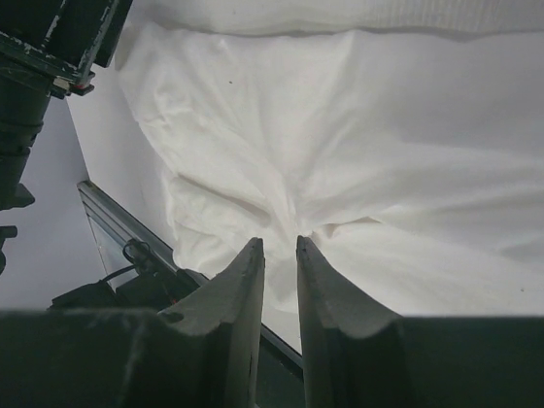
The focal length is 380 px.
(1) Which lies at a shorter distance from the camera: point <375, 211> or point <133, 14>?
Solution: point <375, 211>
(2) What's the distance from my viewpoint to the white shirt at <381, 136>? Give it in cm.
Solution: 20.2 centimetres
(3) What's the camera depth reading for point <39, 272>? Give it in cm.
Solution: 75.7 centimetres
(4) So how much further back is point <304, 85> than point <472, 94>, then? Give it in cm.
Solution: 6.3 centimetres
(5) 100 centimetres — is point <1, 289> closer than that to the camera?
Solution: yep
